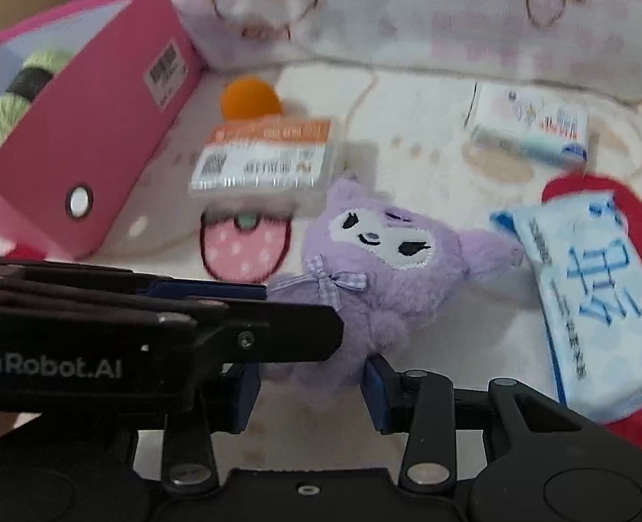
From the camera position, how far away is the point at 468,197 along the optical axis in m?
0.227

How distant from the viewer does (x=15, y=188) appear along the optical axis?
0.588 feet

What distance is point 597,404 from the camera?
0.145 m

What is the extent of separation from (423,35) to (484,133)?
0.310 feet

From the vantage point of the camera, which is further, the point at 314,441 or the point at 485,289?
the point at 485,289

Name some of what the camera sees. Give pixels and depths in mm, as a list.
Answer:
- pink box [60, 145]: 204 mm
- small white tissue pack [529, 129]: 223 mm
- orange ball [251, 99]: 255 mm
- orange label [269, 156]: 227 mm
- blue wipes pack [597, 297]: 164 mm
- purple plush toy [380, 270]: 150 mm

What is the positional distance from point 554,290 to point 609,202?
0.217 ft

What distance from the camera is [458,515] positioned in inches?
1.82

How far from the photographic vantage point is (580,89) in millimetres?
250

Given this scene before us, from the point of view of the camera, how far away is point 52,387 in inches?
2.34

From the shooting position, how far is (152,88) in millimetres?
273

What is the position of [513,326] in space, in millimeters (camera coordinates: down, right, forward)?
(32, 96, 184)

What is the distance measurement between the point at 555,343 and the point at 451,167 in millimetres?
126

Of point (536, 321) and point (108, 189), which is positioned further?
point (108, 189)

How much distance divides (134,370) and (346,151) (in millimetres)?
217

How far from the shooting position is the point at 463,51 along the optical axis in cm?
26.1

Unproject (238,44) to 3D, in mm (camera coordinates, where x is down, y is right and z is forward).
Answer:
(-185, -69, 305)

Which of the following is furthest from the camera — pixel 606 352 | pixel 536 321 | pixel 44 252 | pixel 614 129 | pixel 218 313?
pixel 44 252
